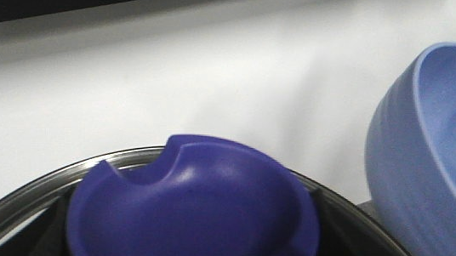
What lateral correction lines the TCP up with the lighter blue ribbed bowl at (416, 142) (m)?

0.095 meters to the right

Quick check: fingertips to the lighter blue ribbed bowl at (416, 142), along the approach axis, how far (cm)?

6.2 centimeters

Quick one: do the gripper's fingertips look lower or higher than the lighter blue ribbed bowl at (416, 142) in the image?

lower

